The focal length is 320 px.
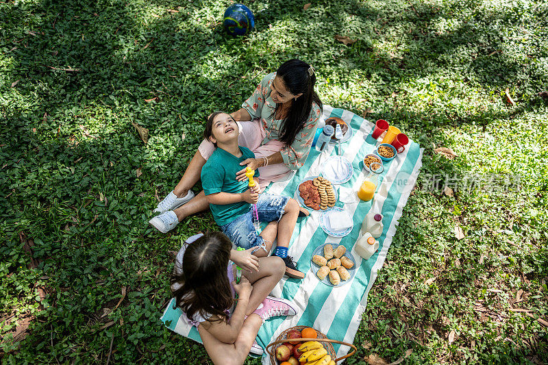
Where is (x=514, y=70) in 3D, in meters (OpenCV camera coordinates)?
(4.19, -1.94, 5.56)

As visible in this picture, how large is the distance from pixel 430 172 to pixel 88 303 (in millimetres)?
4454

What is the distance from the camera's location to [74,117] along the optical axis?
4.49 meters

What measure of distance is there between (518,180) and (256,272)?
392 centimetres

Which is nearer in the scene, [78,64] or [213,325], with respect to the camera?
[213,325]

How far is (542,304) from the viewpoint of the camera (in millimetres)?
3641

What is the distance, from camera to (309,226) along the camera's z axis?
391 cm

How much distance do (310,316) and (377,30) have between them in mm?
5162

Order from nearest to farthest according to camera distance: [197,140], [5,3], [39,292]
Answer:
[39,292] → [197,140] → [5,3]

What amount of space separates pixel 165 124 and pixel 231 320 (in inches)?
116

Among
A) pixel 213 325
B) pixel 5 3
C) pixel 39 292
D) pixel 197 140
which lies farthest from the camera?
pixel 5 3

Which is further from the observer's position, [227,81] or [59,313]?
[227,81]

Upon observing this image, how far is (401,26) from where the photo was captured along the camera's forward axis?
600 cm

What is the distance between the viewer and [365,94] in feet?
16.9

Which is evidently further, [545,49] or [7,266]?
[545,49]

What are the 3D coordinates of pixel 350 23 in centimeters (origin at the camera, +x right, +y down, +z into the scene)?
(142, -294, 592)

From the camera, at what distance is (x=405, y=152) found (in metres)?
4.53

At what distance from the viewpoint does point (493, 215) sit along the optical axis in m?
4.20

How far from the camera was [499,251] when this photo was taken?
3969 millimetres

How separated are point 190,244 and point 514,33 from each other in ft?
23.1

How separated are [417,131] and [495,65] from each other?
2.26m

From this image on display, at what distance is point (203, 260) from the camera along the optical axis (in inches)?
93.2

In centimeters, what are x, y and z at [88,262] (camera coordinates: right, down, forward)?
(-203, 87, 349)
